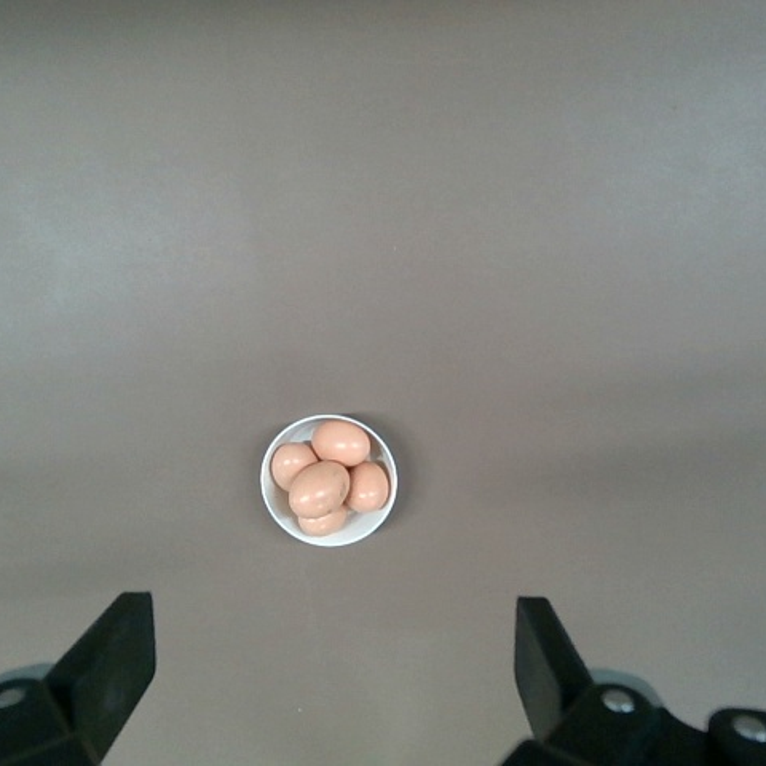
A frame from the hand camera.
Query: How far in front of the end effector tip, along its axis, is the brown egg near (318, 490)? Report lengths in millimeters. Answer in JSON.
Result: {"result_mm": 342}
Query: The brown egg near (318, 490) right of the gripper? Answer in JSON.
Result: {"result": false}
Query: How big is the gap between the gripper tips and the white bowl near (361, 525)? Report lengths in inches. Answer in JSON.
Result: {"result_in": 15}
